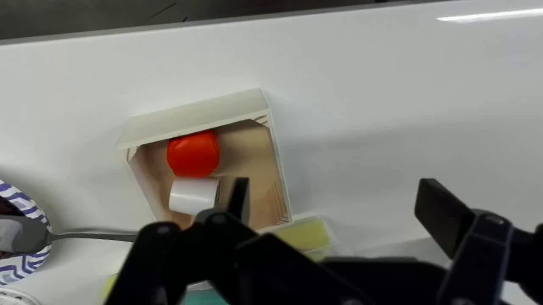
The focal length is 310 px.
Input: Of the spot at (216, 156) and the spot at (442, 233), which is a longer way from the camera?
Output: the spot at (216, 156)
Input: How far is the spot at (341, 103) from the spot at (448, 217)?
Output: 217 mm
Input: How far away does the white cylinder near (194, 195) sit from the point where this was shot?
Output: 315 mm
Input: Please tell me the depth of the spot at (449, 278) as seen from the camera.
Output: 77 mm
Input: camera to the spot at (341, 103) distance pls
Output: 332 mm
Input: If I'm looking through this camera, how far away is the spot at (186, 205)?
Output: 314 mm
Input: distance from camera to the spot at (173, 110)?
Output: 306 mm
